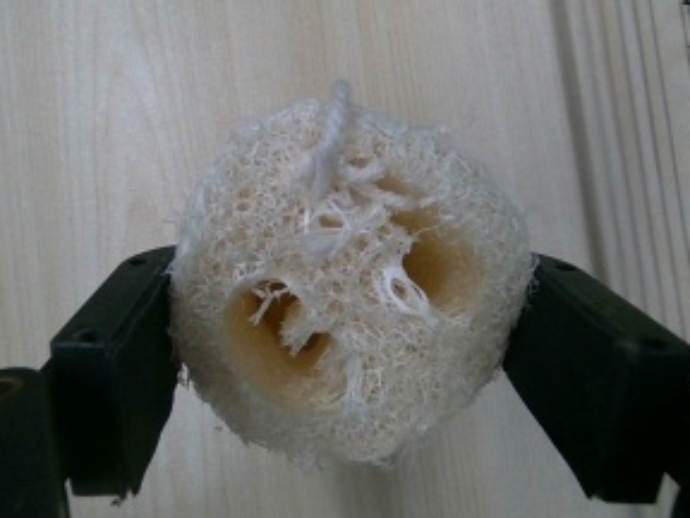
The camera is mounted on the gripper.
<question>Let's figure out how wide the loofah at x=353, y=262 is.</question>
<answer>5.0 centimeters.</answer>
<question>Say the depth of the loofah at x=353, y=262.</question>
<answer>7.0 centimeters.</answer>
